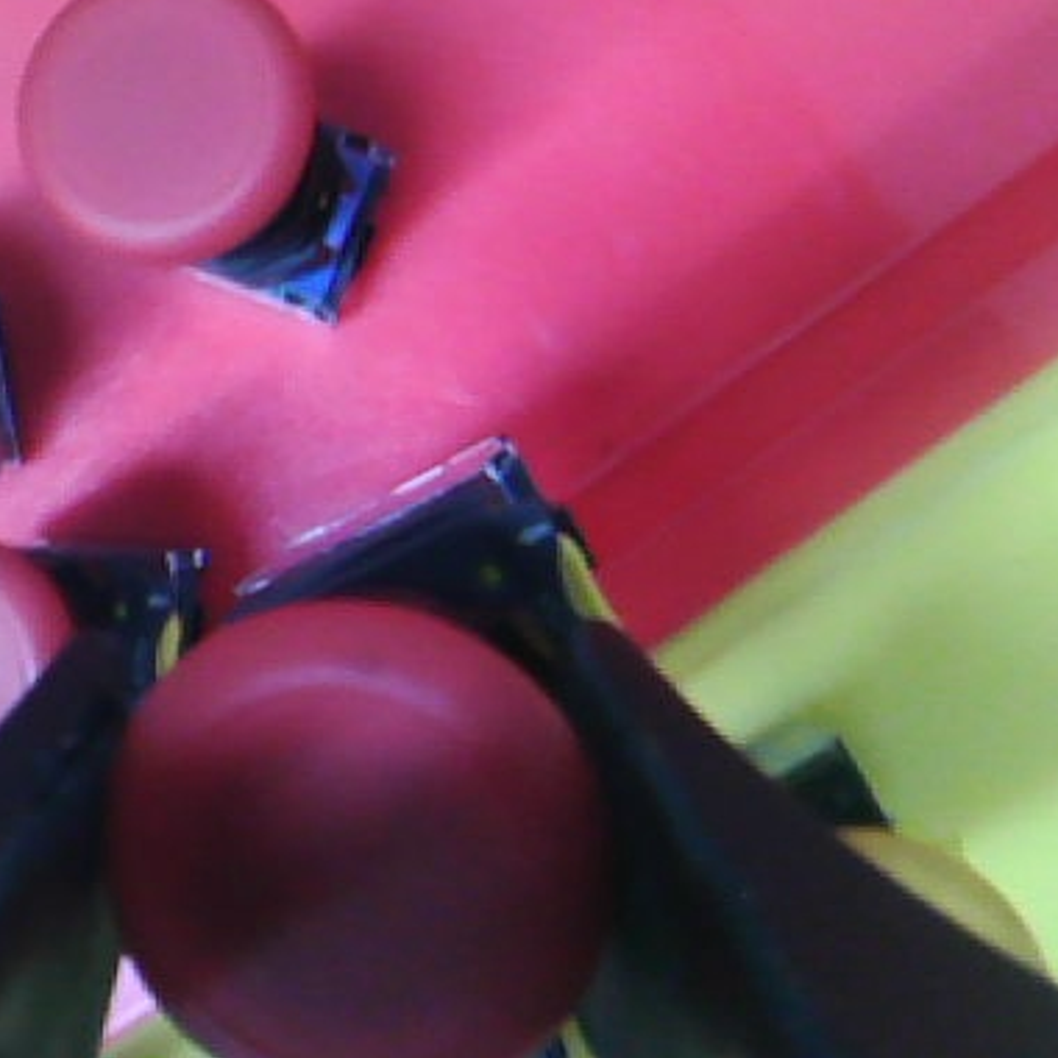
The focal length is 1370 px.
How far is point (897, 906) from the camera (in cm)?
7.4
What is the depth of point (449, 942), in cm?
8.8
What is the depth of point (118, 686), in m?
0.10
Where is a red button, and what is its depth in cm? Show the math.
Pixel: (168, 84)
Opposite edges: (20, 112), (313, 112)
Size in the image = 313 − 20 = 293 px
Real size ≈ 3.7 cm
Depth = focal length × real size ÷ size in the image = 1370 × 3.7 ÷ 293 = 17.3 cm
